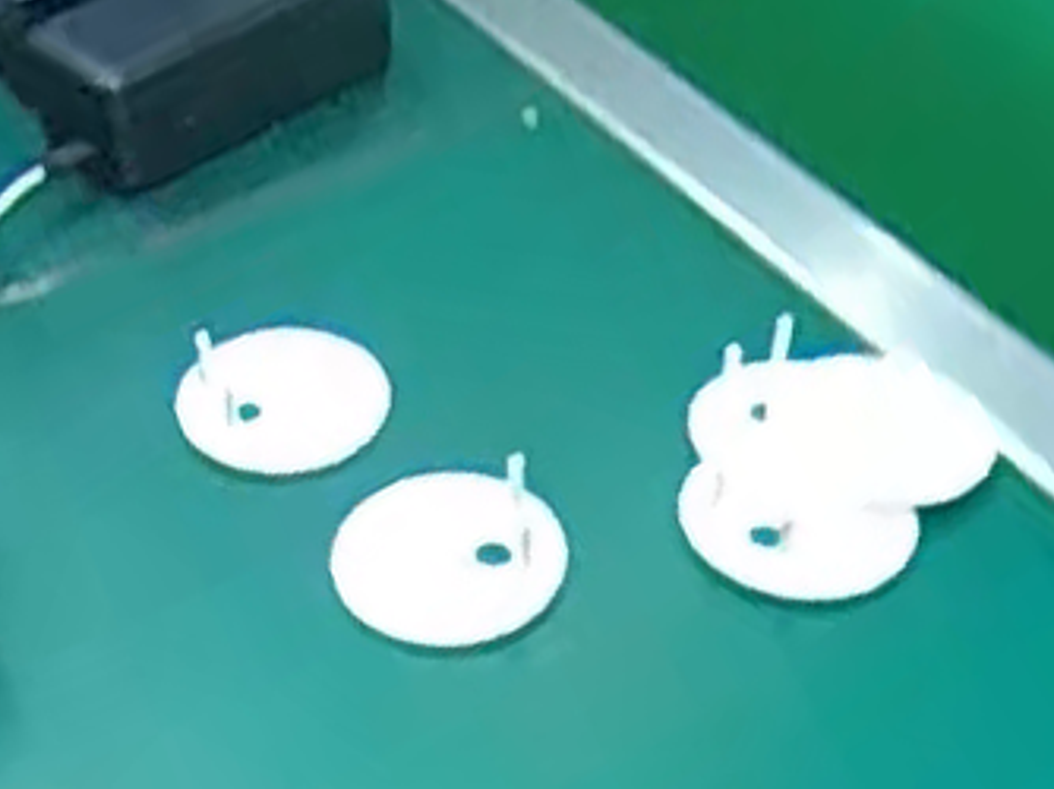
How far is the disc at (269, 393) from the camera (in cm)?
61.5
